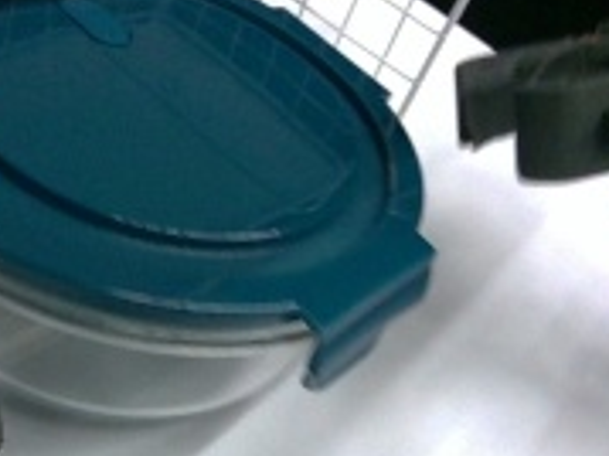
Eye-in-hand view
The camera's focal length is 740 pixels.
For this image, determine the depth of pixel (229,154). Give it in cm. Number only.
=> 19
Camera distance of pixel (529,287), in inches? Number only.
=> 13
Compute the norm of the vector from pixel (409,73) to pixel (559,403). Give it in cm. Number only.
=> 22
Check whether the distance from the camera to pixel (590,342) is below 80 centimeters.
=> Yes
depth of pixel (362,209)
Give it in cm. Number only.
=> 20
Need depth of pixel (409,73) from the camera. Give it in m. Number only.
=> 0.44
